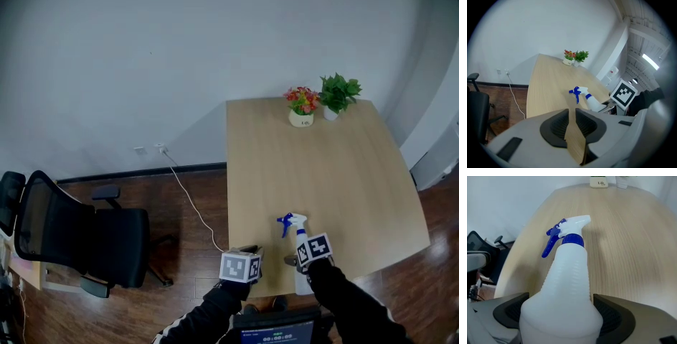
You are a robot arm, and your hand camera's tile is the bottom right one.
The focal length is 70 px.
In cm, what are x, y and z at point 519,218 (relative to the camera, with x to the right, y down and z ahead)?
(-94.9, -78.9, 95.3)

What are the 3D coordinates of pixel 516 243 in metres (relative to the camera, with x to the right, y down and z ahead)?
(-0.226, -0.067, 0.221)

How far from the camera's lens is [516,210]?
0.810 metres

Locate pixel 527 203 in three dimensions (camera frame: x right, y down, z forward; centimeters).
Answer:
(-65.6, -89.2, 74.3)

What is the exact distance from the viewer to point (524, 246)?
20.2 cm

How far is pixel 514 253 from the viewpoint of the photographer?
7.78 inches

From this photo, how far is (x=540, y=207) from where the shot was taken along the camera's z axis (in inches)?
13.40

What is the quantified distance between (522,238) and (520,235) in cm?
3.7

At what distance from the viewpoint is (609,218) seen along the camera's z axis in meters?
0.192

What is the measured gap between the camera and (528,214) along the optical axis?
874 mm

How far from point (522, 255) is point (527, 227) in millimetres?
161

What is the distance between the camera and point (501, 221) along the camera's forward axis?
3.161 feet

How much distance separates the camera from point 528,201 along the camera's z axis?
0.721m

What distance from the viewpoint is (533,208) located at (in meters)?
0.803
